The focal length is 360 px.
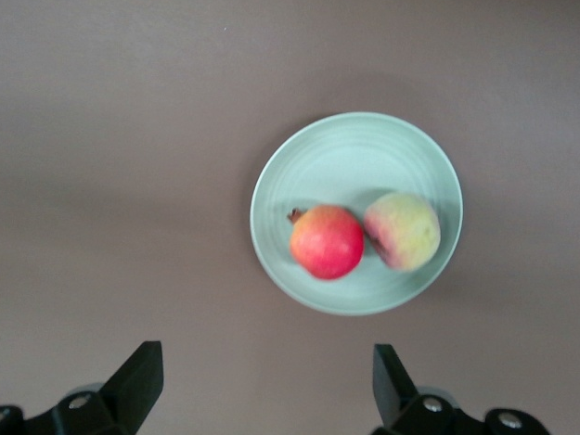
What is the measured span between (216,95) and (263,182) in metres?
0.10

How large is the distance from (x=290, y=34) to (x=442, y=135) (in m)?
0.19

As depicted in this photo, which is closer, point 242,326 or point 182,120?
point 182,120

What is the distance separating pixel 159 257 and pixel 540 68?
46.3 centimetres

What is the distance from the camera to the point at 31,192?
422 millimetres

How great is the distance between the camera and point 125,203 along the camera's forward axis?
419mm

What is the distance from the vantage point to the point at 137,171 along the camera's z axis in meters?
0.41

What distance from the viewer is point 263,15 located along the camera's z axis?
357 mm

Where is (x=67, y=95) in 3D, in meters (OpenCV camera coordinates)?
(-0.241, -0.132, 0.389)

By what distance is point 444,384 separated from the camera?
0.46 meters

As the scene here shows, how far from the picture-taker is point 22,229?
0.43 m

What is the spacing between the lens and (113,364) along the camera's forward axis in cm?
48.3

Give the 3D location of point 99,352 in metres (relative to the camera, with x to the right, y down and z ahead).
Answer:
(-0.255, 0.182, 0.479)

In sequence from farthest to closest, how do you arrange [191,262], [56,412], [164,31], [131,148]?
1. [191,262]
2. [131,148]
3. [164,31]
4. [56,412]

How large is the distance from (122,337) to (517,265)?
500 mm

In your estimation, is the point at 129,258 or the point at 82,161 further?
the point at 129,258

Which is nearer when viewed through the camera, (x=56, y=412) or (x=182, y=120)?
(x=56, y=412)

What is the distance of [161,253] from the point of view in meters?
0.43

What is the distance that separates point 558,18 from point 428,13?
12.4cm

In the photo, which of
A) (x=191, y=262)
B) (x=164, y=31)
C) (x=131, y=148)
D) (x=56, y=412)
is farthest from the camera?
(x=191, y=262)

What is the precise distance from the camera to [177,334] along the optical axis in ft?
1.52

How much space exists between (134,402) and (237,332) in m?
0.35

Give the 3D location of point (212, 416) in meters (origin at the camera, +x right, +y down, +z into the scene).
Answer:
(-0.109, 0.280, 0.498)
